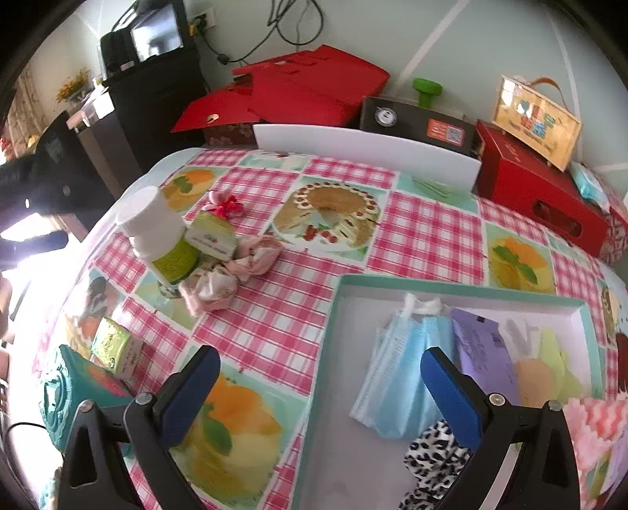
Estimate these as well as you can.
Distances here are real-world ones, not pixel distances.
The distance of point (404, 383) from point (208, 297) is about 17 centimeters.
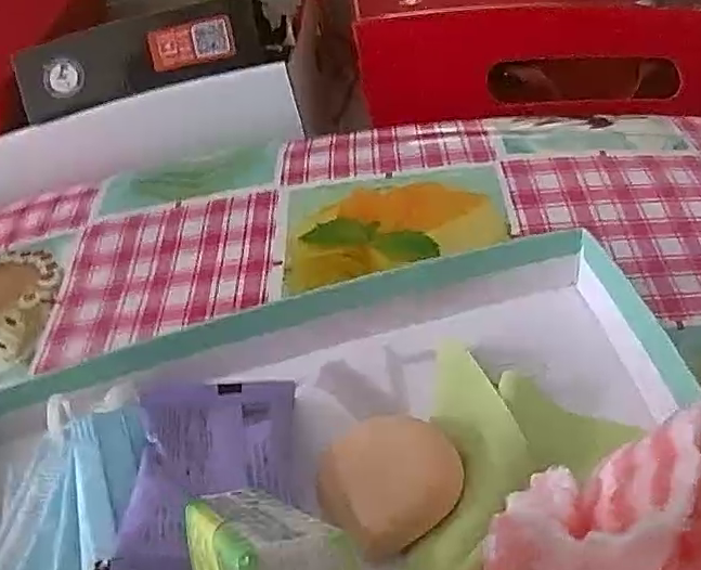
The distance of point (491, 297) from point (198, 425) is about 13 centimeters.
